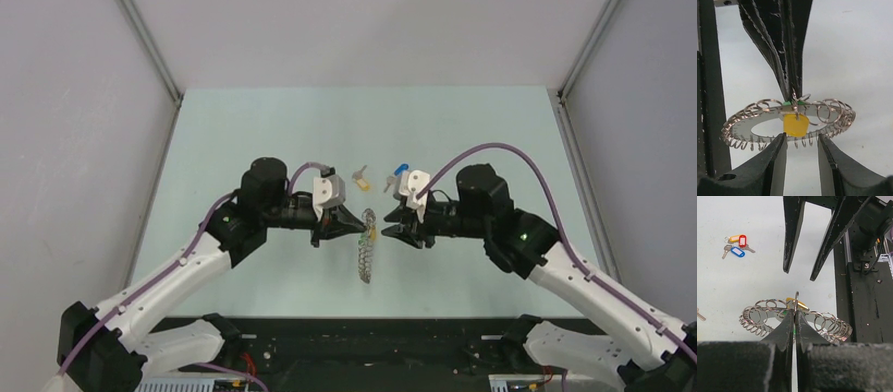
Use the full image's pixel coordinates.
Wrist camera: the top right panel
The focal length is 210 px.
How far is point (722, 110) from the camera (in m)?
0.406
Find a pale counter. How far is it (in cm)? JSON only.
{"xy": [887, 48], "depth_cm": 49.4}
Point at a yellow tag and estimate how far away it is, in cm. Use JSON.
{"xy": [795, 125], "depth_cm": 18.0}
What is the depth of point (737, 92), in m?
0.418
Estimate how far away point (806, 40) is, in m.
0.476
